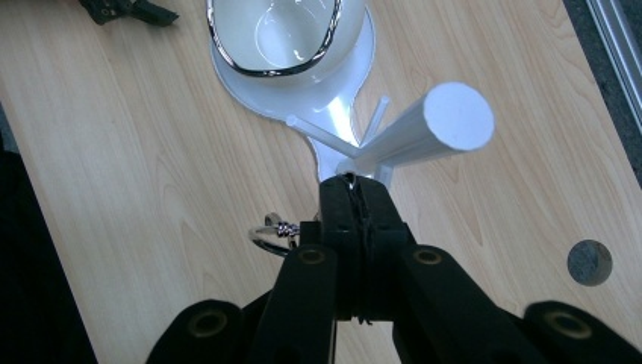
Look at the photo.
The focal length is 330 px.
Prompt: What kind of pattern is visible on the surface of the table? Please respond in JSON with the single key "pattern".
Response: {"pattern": "wood grain"}

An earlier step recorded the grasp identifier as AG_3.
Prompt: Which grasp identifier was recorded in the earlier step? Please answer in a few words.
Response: AG_3

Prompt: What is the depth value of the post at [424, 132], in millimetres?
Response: 90 millimetres.

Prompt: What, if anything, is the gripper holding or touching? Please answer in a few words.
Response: Apparently a white stand with pegs

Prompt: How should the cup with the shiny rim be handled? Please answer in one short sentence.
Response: It should be gripped gently and kept upright, as it may be fragile.

